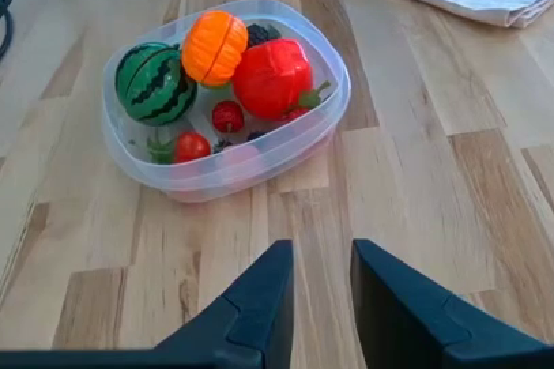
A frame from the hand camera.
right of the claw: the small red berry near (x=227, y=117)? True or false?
false
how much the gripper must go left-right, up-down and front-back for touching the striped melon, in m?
left 0.100 / up 0.012 / forward 0.208
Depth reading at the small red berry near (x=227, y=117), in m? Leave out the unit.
0.314
